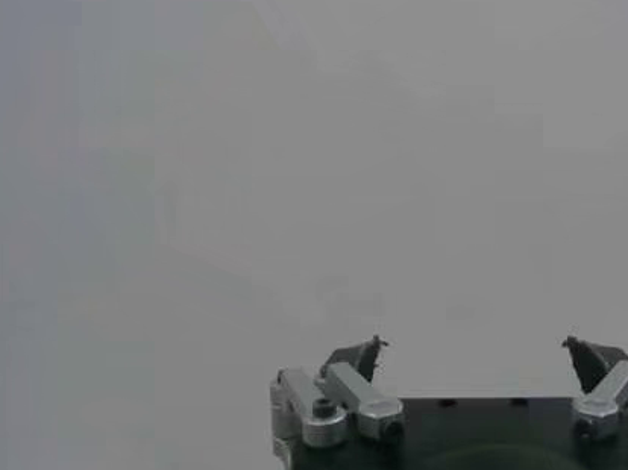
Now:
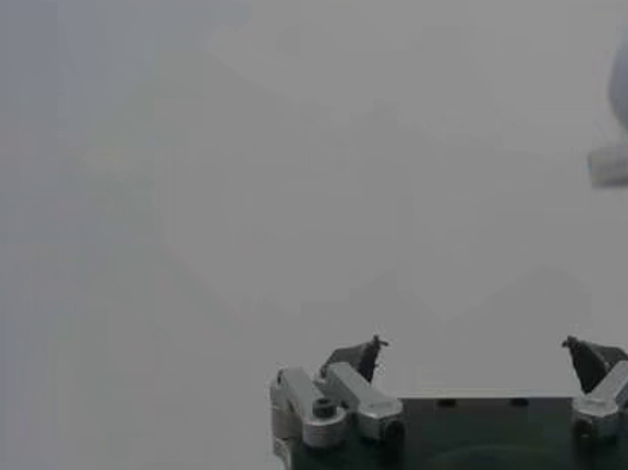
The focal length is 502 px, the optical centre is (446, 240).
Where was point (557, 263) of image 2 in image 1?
[566, 220]
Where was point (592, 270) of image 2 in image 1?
[601, 227]
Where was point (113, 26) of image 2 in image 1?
out of view
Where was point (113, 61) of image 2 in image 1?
[121, 34]
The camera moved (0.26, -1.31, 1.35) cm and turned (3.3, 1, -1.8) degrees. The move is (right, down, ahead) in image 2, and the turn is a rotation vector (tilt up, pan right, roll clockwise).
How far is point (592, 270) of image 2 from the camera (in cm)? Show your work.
Match in image 1: (601, 227)
Lens distortion: small
With the camera's turn undone = (601, 227) rotated by (-3.3, -1, 1.8) degrees = (591, 261)
Shift in y = 261 - 270 = -9 px, too small to triangulate
Estimated depth ≈ 67.4 cm
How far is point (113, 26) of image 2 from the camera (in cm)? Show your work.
Match in image 1: out of view, so can't triangulate
Estimated depth ≈ 58.3 cm
